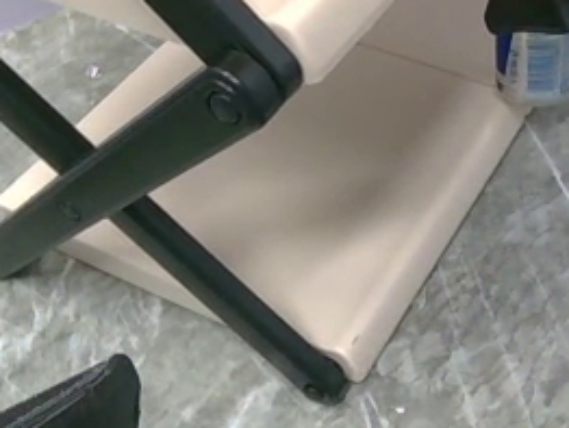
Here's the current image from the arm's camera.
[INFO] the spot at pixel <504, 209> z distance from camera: 52 cm
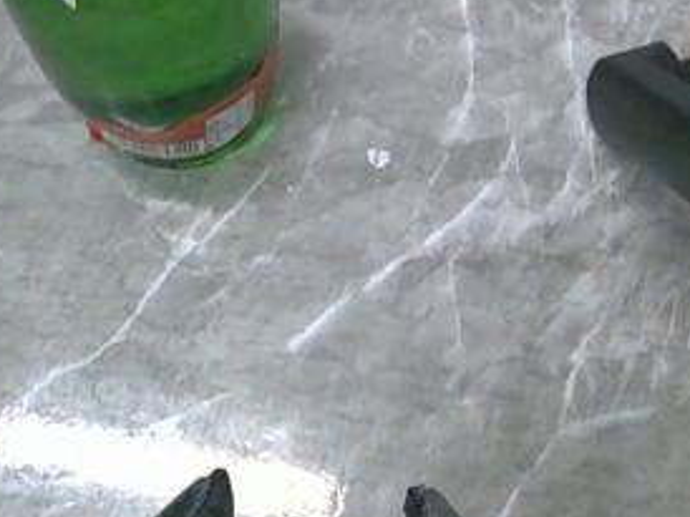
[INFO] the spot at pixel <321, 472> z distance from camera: 28 cm
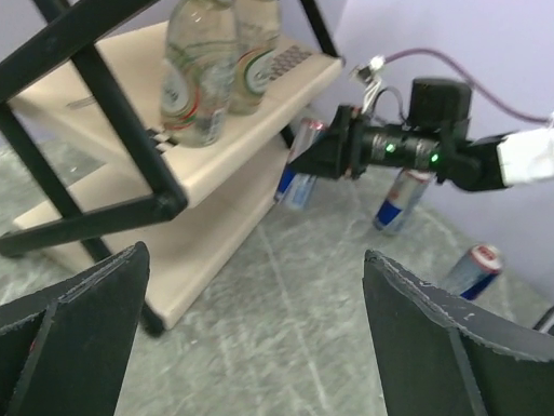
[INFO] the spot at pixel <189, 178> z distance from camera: 38 cm
